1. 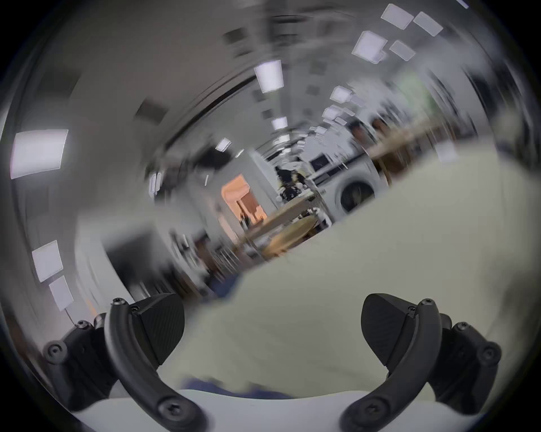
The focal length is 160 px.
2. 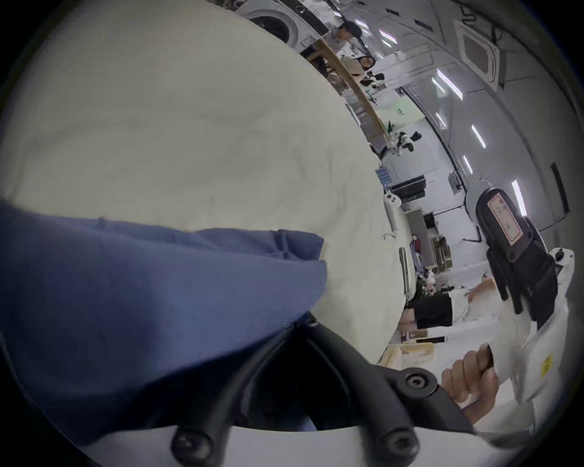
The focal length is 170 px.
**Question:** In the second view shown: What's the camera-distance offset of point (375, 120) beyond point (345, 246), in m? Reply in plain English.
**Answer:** Close to 1.395 meters.

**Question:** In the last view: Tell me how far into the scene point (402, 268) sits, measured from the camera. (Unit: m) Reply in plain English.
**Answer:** Close to 0.516 meters.

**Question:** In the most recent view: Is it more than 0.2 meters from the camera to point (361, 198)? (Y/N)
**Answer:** Y

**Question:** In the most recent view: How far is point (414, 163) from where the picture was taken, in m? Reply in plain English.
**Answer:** Around 3.636 meters.

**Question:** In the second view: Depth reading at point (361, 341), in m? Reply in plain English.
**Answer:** That's 0.190 meters.

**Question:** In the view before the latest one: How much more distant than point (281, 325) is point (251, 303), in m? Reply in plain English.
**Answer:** 0.297 meters behind.

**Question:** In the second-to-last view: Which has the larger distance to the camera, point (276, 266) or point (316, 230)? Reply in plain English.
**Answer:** Point (316, 230) is farther.

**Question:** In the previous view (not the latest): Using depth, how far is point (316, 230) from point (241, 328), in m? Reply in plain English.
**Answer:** Around 1.186 meters, point to point.

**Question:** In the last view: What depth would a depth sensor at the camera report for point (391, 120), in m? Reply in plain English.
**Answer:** Roughly 3.629 meters from the viewpoint.

